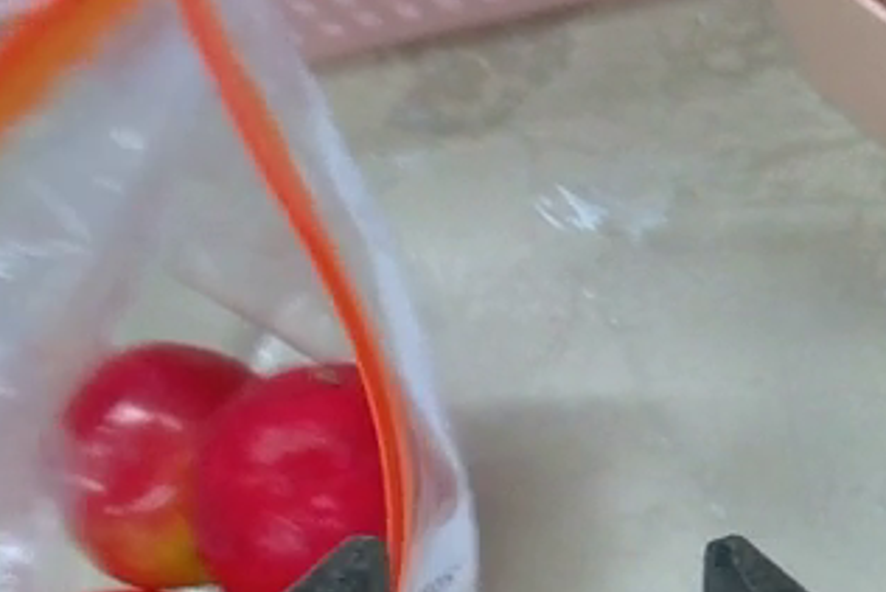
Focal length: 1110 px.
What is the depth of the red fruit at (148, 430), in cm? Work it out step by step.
True size ≈ 6.7 cm
Endpoints: (118, 576), (167, 343)
Apparent size = √((167 − 118)² + (576 − 343)²) = 238 px
Depth = focal length × true size / apparent size = 1110 × 6.7 / 238 = 31.2 cm
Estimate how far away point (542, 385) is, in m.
0.349
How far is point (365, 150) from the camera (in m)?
0.387
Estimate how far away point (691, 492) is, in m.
0.326
